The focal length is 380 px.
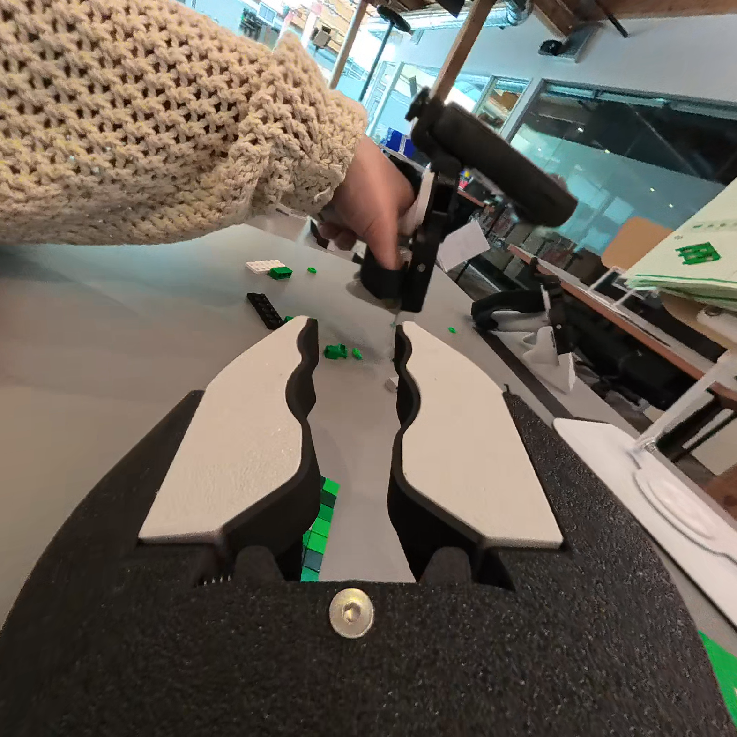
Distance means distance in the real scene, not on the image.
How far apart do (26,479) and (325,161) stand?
20.9 centimetres

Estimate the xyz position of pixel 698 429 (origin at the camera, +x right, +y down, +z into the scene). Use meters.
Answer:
(1.342, 0.243, 1.610)

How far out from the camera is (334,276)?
17.89 inches

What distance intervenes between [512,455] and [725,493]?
2569 mm

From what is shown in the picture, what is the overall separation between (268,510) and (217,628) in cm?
2.0

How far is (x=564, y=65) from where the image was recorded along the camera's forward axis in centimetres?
459.5

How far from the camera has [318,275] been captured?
0.434m

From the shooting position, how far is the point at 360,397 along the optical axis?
0.283 meters

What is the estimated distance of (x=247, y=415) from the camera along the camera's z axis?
0.085m

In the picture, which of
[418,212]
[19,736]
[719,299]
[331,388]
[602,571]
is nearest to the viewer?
[19,736]

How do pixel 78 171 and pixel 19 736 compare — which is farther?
pixel 78 171

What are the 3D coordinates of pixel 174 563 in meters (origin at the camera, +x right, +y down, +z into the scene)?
(-0.030, 0.030, 0.058)

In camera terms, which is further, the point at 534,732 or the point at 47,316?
the point at 47,316

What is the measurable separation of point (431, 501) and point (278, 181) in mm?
213

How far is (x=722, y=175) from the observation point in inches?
131.13

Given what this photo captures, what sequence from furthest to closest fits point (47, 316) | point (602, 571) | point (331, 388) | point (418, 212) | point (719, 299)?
point (719, 299) → point (331, 388) → point (418, 212) → point (47, 316) → point (602, 571)

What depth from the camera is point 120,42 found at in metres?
0.154

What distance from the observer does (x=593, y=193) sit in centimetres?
424.5

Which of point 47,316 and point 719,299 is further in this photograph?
point 719,299

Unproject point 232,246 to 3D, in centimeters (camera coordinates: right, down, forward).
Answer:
(-14.4, -12.9, 38.4)

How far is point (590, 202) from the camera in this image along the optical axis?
4.278 m

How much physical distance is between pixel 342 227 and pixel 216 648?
27.1 centimetres
